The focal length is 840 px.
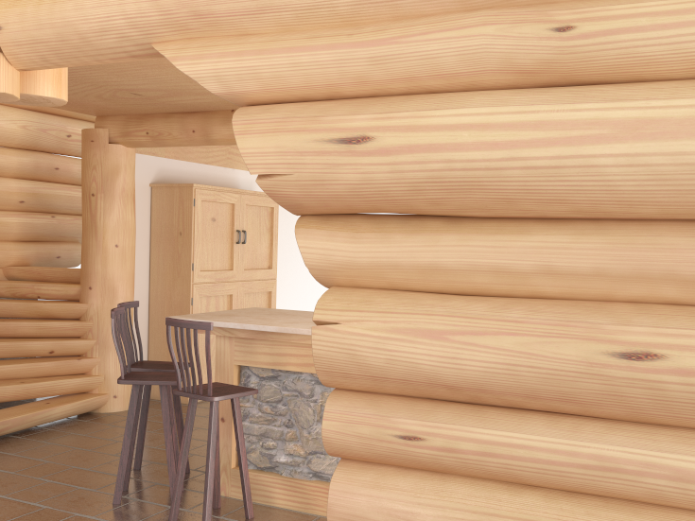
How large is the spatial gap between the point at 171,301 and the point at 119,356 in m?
3.61

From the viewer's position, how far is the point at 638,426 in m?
3.16

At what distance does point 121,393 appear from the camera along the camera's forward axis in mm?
8635

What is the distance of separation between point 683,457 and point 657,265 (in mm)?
697

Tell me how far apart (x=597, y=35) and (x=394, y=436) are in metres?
1.77

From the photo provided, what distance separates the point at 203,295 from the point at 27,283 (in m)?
1.84

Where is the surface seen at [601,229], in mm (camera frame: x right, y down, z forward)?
(980, -120, 3260)

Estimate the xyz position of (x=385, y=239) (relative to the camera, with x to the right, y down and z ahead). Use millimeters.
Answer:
(162, -89, 3616)

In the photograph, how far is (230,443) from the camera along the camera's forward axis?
5876 mm

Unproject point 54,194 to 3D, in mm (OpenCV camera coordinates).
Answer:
(-3367, -760, 9568)

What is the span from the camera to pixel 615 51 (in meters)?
3.15

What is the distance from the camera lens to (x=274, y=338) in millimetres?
5653

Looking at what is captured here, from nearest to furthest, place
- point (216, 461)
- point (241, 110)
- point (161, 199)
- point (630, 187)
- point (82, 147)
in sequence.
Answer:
point (630, 187) < point (241, 110) < point (216, 461) < point (82, 147) < point (161, 199)

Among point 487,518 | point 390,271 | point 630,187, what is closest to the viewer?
point 630,187

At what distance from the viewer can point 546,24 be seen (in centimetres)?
326

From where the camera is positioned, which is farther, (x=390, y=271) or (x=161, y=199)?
(x=161, y=199)

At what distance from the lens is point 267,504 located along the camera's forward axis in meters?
5.75

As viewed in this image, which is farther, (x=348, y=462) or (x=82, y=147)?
(x=82, y=147)

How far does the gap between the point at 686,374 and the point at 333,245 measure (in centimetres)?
153

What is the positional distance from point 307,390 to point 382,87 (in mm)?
2619

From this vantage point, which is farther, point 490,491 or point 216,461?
point 216,461

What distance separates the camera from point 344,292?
3.71m

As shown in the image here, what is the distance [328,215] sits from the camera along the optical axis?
3.85 m
